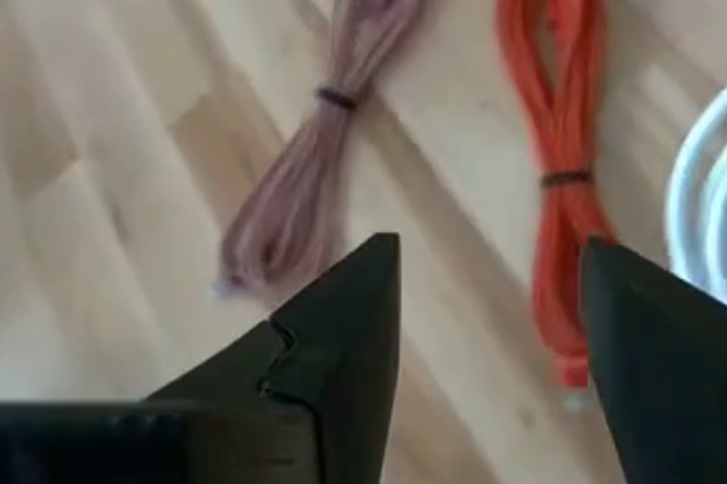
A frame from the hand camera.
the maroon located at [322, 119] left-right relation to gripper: Left.
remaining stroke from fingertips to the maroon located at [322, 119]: 17.0 cm.
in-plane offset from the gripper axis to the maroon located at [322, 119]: 5.9 cm to the left, 2.5 cm down.
